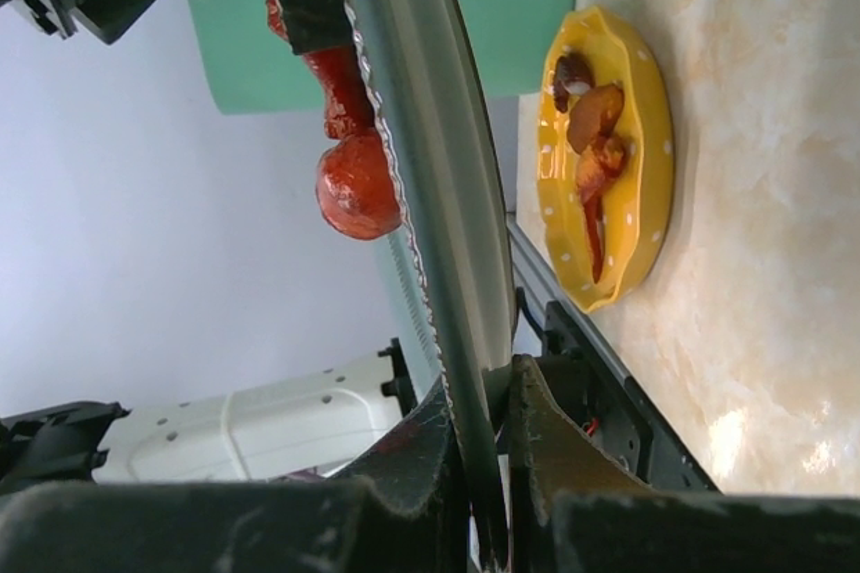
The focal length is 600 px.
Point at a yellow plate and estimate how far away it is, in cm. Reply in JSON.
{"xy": [641, 235], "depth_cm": 32.6}
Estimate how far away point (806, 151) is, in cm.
22.6
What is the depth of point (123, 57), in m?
0.569
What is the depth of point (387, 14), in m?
0.072
